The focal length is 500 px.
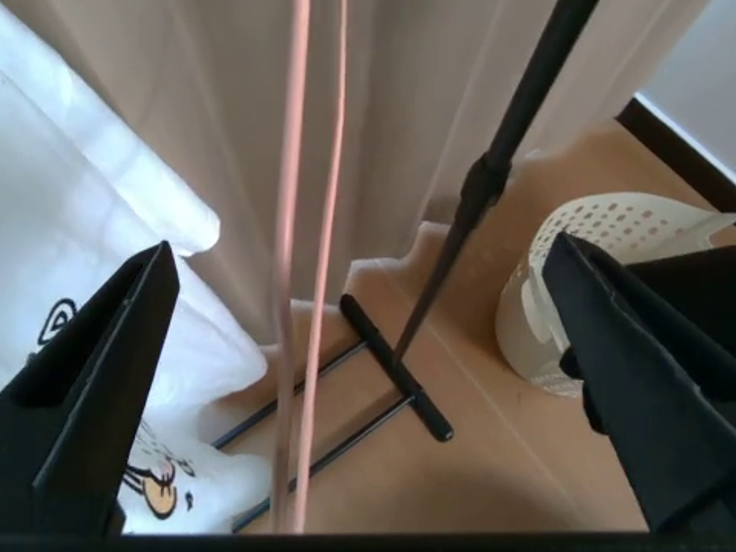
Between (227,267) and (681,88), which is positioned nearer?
(227,267)

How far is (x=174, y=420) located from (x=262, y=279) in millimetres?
351

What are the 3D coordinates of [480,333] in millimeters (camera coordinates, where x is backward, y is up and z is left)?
(-1218, -137, -271)

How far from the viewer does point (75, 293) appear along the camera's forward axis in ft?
1.028

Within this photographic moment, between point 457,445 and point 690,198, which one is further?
point 690,198

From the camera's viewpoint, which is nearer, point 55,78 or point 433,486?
point 55,78

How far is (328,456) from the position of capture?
1071mm

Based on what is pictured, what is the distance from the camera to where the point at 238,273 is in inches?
28.82

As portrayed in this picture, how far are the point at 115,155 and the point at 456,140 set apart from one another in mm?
719

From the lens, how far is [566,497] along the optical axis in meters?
1.081

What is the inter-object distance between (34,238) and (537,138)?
1.256 m

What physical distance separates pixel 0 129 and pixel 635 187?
4.871 ft

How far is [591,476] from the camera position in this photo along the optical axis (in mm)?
1100

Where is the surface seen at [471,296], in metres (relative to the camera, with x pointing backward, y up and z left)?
(-1.257, -0.050, -0.257)

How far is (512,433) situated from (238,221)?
0.785m

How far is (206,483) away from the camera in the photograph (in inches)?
18.40

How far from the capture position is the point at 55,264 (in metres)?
0.289

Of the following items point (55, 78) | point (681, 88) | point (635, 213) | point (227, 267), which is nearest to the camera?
point (55, 78)

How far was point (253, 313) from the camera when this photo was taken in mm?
874

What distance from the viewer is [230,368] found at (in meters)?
0.691

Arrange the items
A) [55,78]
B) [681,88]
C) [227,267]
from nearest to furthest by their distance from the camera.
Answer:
[55,78]
[227,267]
[681,88]

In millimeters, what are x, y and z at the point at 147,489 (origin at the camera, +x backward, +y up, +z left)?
(-352, -157, 160)

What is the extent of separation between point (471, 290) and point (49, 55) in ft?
3.590
